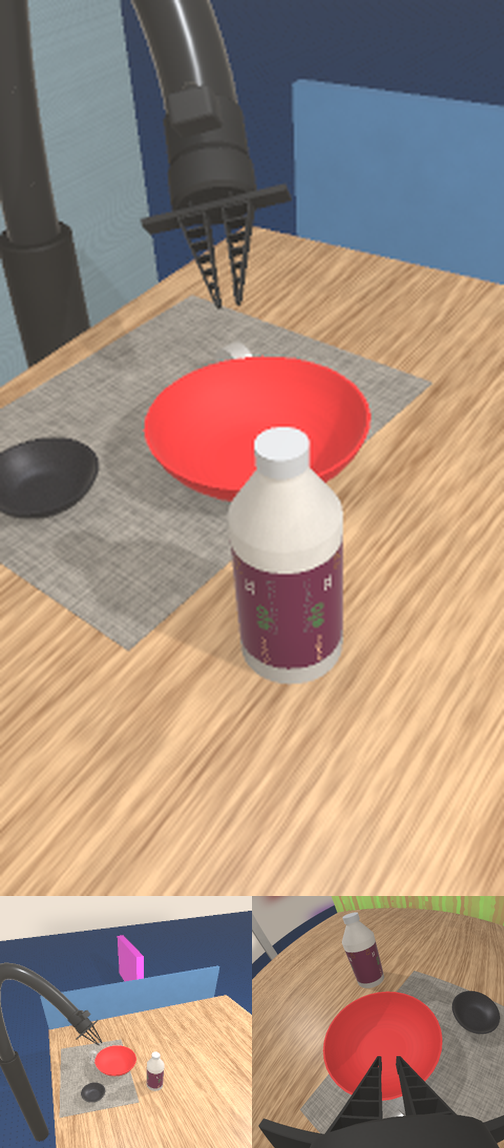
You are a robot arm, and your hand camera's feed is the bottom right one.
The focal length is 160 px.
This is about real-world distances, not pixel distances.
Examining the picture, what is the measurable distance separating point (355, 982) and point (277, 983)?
34.5 cm

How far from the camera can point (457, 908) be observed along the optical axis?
529 mm

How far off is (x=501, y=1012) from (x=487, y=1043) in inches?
3.35

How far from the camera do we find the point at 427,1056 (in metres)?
0.214

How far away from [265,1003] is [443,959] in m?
0.572

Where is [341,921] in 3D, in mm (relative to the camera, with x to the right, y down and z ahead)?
(-203, -565, 728)

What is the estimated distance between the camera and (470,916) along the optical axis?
52.1 centimetres

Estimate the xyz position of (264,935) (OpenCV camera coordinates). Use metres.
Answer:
(-1.790, -1.361, 1.712)

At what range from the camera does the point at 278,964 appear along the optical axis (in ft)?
1.956

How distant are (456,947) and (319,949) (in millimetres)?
507

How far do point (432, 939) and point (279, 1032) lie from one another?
523mm

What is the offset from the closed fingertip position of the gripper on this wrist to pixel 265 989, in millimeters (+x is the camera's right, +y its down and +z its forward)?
(-453, -161, 362)

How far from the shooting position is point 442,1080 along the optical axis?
0.209m

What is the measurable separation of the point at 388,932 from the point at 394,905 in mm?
367

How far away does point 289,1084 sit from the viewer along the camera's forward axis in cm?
25.5

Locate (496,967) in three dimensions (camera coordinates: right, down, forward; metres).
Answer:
(0.317, -0.145, 0.313)

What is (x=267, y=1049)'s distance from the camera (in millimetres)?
317

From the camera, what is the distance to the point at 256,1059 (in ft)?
1.007

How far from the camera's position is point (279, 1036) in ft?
1.084
